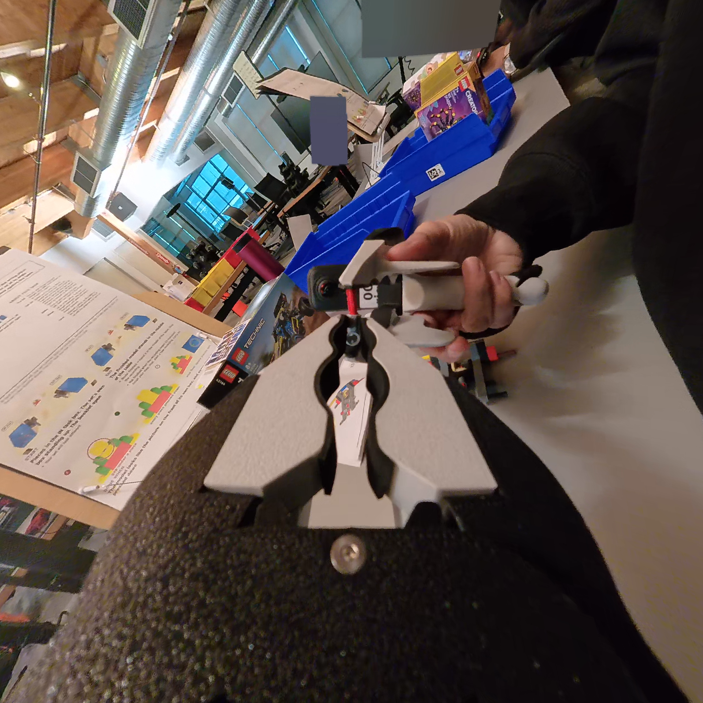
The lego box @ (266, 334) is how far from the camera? 47.0 cm
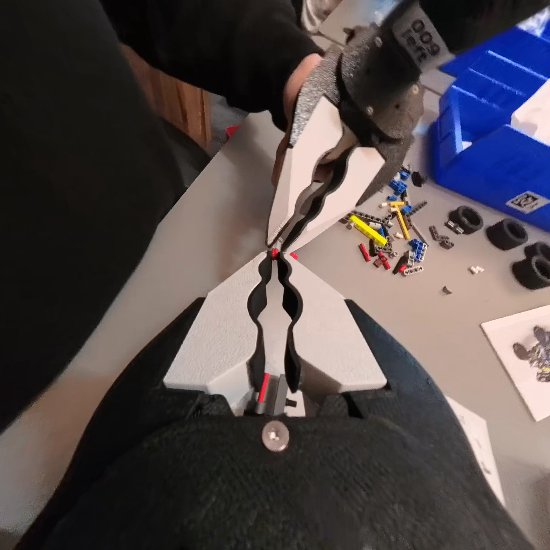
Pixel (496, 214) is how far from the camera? 37.4 cm
